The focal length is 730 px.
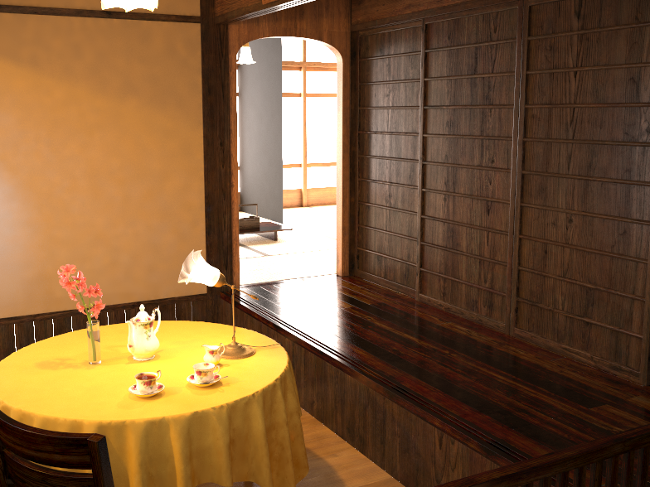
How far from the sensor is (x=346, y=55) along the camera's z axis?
19.3 ft

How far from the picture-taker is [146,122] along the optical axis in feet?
16.9

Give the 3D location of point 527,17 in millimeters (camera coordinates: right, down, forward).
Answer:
(1157, -1292, 4216)

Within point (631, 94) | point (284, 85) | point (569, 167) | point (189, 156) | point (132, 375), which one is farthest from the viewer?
point (284, 85)

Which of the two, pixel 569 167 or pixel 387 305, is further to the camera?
pixel 387 305

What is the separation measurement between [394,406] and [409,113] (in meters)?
2.48

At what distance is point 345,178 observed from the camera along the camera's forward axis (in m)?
6.04

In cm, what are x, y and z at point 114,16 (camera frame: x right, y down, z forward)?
(-143, -155, 493)

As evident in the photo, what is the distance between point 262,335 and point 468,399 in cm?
105

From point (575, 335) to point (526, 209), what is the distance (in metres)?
0.78

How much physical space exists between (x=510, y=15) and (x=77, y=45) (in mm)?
2799

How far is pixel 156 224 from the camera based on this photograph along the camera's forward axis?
5.31 m

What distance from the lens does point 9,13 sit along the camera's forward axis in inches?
182

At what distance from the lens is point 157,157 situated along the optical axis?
5.24m

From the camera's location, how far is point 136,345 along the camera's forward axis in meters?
3.28

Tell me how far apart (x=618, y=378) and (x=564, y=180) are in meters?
1.10

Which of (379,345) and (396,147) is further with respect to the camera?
(396,147)

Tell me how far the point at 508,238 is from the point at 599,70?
1132 millimetres

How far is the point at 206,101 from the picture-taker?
535cm

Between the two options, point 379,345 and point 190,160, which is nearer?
point 379,345

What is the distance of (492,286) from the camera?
15.4 ft

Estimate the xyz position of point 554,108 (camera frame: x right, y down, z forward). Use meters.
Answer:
(1.28, -0.75, 4.13)

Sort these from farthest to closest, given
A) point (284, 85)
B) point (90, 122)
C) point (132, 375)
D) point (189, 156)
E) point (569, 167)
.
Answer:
1. point (284, 85)
2. point (189, 156)
3. point (90, 122)
4. point (569, 167)
5. point (132, 375)
